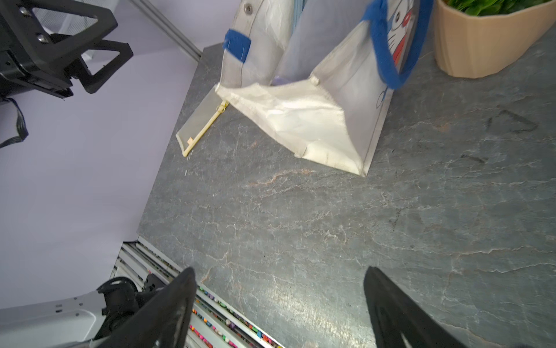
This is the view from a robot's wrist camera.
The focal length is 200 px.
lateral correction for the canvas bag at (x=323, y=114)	right
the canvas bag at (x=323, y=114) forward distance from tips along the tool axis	17 centimetres
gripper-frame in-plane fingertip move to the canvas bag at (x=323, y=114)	5 centimetres to the right; 4 centimetres up
